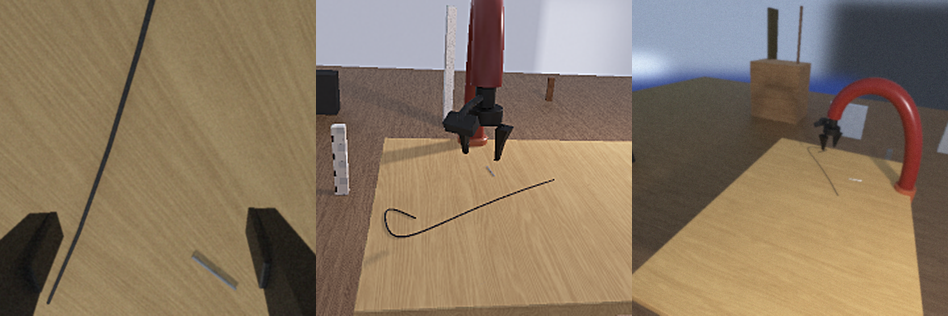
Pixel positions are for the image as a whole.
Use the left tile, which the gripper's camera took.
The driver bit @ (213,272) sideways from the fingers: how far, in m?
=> right: 0.040 meters
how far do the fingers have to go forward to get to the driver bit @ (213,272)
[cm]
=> about 10.1 centimeters
